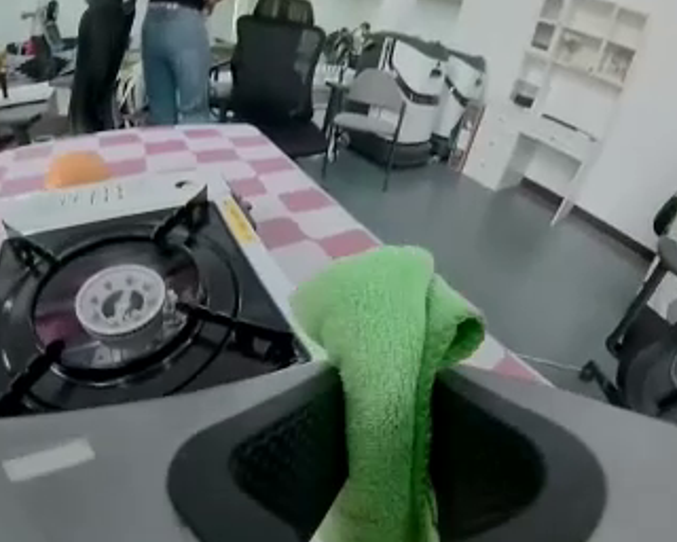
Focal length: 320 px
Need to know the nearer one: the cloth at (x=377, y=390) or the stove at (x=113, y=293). The cloth
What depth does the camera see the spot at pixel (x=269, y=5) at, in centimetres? Approximately 139.1 centimetres
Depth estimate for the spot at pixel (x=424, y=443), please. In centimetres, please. Approximately 9.2 centimetres
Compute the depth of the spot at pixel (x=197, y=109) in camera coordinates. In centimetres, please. Approximately 146.8 centimetres
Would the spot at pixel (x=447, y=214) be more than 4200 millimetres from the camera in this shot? No
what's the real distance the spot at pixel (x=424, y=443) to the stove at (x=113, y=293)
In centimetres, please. Approximately 24.5 centimetres
